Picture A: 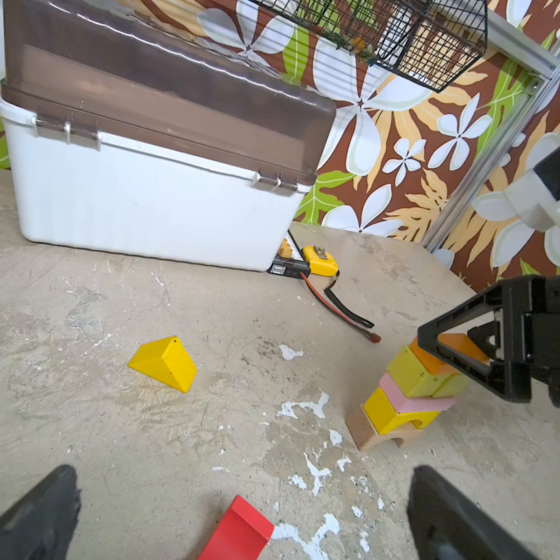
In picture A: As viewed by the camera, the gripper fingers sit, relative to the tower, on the left.
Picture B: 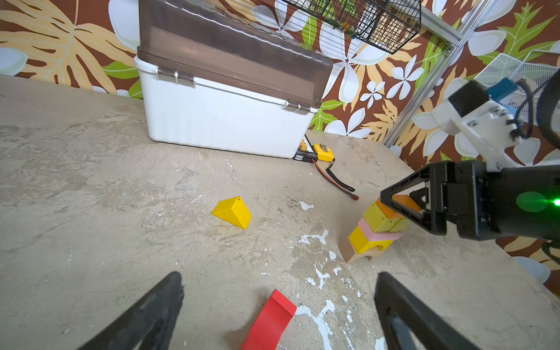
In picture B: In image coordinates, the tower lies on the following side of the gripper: right.
